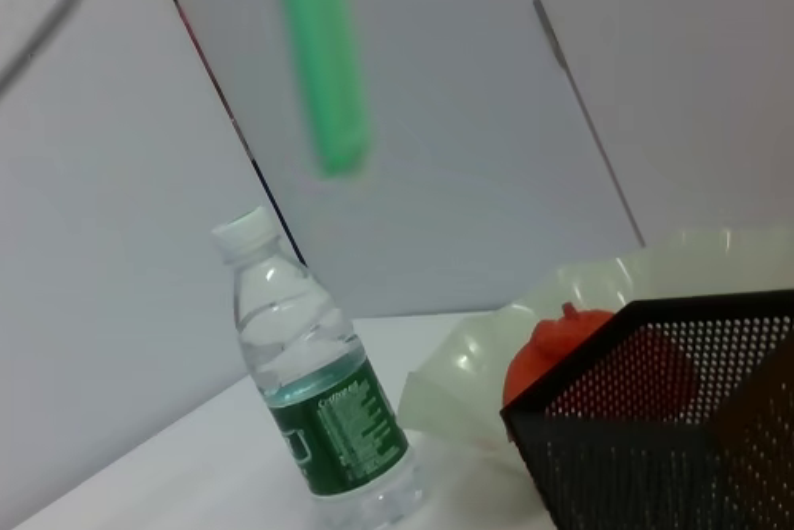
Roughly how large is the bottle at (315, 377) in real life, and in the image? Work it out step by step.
Actual size ≈ 17.8 cm
Endpoints: (241, 219), (385, 526)
Size in pixels = √((385 - 241)² + (526 - 219)²) = 339 px
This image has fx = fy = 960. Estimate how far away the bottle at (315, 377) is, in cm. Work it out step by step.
Distance = focal length · actual size / size in pixels = 960 · 17.8 / 339 = 50.4 cm
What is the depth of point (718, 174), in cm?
56.8
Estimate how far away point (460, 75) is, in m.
0.691
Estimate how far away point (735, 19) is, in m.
0.518
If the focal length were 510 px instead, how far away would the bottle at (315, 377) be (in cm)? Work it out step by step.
Distance = focal length · actual size / size in pixels = 510 · 17.8 / 339 = 26.8 cm
